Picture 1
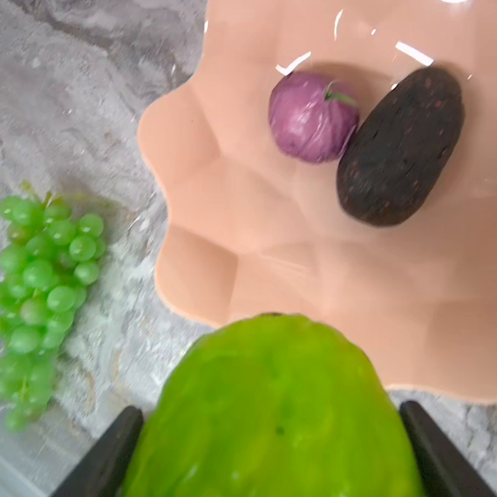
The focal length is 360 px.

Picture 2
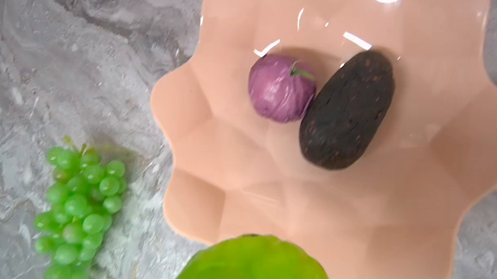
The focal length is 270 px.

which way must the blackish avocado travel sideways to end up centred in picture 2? left
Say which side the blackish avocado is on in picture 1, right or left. right
